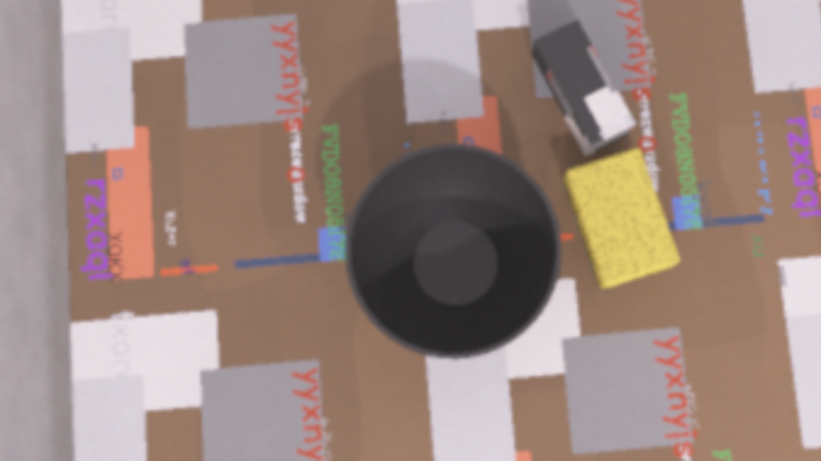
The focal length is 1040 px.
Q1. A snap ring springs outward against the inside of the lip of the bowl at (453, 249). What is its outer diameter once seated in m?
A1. 0.135

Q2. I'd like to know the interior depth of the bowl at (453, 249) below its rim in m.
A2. 0.073

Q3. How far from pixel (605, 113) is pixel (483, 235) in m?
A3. 0.123

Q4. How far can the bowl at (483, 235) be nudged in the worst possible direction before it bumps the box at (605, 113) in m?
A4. 0.059

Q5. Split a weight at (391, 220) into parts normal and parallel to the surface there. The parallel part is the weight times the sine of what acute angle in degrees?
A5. 57

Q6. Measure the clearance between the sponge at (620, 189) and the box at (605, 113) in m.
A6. 0.010

